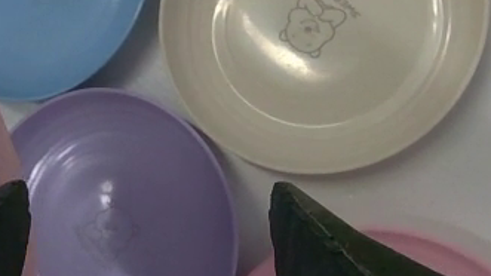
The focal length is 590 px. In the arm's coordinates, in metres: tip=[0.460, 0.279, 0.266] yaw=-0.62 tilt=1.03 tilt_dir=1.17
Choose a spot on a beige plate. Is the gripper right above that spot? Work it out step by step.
Beige plate: pixel (327, 14)
Spot straight below the gripper: (294, 190)
Offset right in the picture: about 0.024 m
Offset up in the picture: about 0.114 m
Picture right, in the arm's axes = (cos(yaw), sin(yaw)) = (cos(-0.62), sin(-0.62)) = (0.814, -0.581)
Picture up, in the arm's axes = (-sin(yaw), cos(yaw)) = (0.581, 0.814)
Move = offset right * picture right + offset up * picture up = 0.024 * (0.814, -0.581) + 0.114 * (0.581, 0.814) = (0.086, 0.079) m
New position = tip + move = (0.460, 0.279) + (0.086, 0.079) = (0.546, 0.358) m
Distance to move = sqrt(0.086^2 + 0.079^2) = 0.117 m
Lined up (within 0.02 m)? 0.117 >= 0.02, so no
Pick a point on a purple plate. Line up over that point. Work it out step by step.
Purple plate: pixel (126, 235)
Spot straight below the gripper: (294, 190)
Offset right in the picture: about -0.118 m
Offset up in the picture: about -0.031 m
Picture right, in the arm's axes = (cos(yaw), sin(yaw)) = (cos(-0.62), sin(-0.62)) = (0.814, -0.581)
Picture up, in the arm's axes = (-sin(yaw), cos(yaw)) = (0.581, 0.814)
Move = offset right * picture right + offset up * picture up = -0.118 * (0.814, -0.581) + (-0.031) * (0.581, 0.814) = (-0.114, 0.043) m
New position = tip + move = (0.460, 0.279) + (-0.114, 0.043) = (0.346, 0.322) m
Distance to move = sqrt((-0.114)^2 + 0.043^2) = 0.122 m
Lined up already (within 0.02 m)? 0.122 >= 0.02, so no
